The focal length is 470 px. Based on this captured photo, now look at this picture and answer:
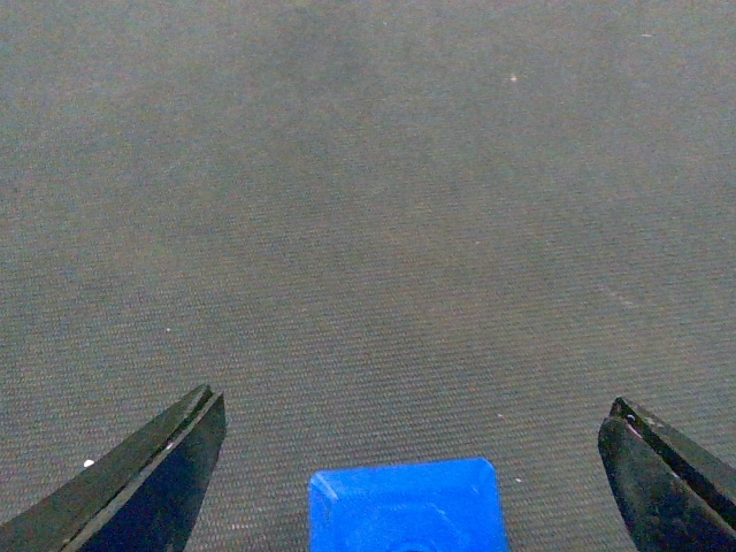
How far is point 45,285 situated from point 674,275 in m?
0.284

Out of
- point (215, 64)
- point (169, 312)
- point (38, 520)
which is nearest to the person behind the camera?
point (38, 520)

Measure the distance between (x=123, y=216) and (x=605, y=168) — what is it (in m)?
0.245

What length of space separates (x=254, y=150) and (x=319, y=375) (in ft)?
0.437

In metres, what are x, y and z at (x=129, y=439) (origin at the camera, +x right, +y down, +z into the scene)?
(-0.045, 0.028, 0.083)

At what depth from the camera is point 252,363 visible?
18.9 cm

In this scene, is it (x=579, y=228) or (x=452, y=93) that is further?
(x=452, y=93)

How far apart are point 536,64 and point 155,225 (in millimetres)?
238

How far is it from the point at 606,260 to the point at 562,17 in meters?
0.193

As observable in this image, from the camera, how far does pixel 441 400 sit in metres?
0.180

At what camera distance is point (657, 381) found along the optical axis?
0.184 m

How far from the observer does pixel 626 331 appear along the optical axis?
19.5 cm

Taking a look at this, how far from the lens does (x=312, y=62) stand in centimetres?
28.6

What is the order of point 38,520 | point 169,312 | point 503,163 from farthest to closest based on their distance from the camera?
1. point 503,163
2. point 169,312
3. point 38,520

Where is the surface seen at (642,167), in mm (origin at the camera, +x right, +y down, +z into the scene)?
(137, -63, 241)

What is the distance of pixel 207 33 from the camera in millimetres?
303

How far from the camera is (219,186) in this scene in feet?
0.776

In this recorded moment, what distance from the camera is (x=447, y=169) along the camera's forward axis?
240 millimetres

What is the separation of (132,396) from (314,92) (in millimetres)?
191

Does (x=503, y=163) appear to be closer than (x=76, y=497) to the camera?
No

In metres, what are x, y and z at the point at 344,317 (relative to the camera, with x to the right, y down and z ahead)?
(-0.015, 0.013, 0.199)

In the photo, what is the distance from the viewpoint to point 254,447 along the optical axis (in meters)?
0.173

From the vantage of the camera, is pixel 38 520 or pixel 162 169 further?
pixel 162 169
